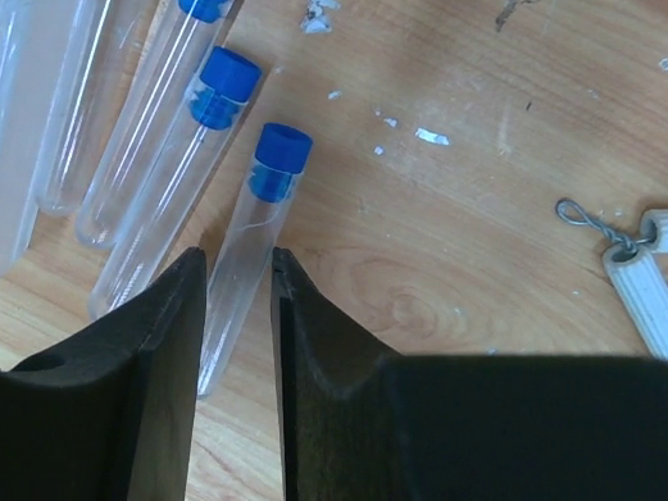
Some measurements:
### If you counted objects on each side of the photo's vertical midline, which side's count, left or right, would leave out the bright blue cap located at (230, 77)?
right

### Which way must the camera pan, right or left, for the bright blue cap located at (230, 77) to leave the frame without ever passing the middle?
right

